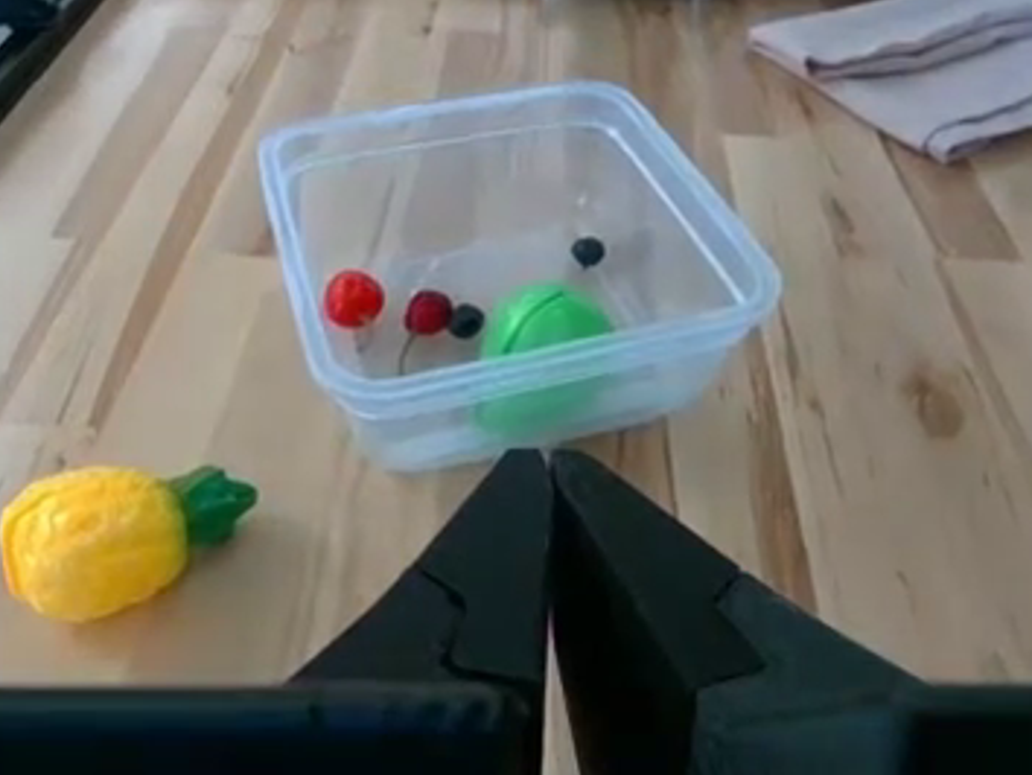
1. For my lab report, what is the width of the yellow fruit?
About 43 mm
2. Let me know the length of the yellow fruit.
About 77 mm
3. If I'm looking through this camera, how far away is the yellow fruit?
About 290 mm
